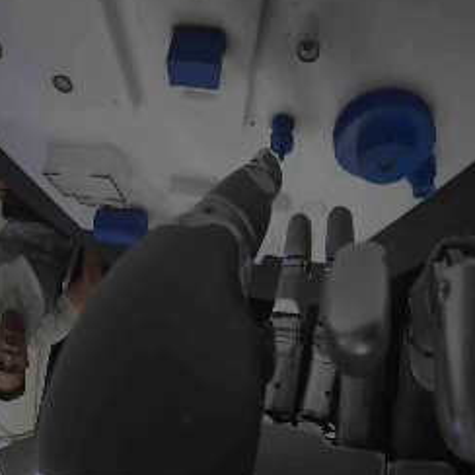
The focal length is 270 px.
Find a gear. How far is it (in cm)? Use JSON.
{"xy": [382, 137], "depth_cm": 11.9}
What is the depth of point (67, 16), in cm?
7.9
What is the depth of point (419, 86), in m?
0.10
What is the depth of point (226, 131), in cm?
15.0
